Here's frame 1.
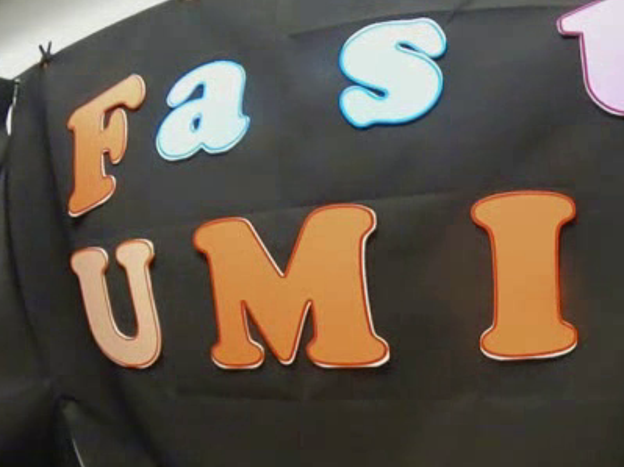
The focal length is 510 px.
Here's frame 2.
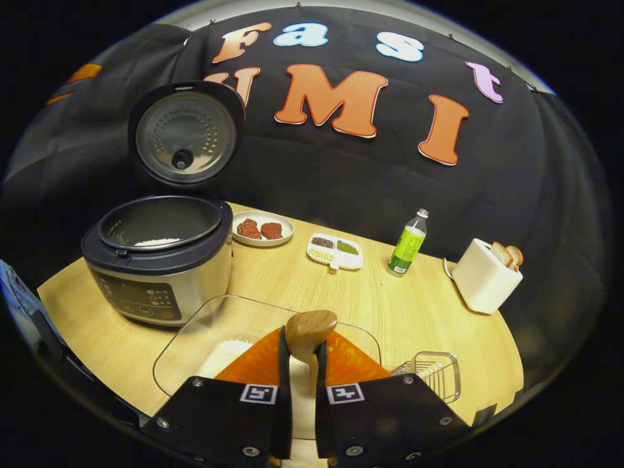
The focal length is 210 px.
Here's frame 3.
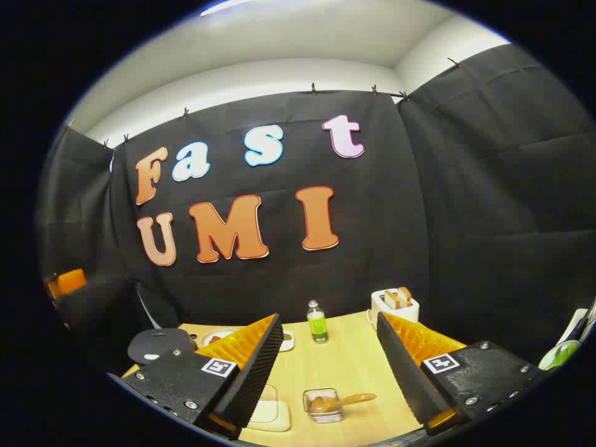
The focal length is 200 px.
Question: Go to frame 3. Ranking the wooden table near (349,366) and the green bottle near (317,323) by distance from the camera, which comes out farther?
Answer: the green bottle

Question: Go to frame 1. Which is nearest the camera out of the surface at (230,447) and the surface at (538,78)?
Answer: the surface at (538,78)

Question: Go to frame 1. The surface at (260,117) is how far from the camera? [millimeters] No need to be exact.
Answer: 959 mm

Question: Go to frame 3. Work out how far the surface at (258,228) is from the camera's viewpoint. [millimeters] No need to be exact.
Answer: 889 mm

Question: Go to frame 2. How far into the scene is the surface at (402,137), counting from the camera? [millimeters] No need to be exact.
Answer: 598 mm

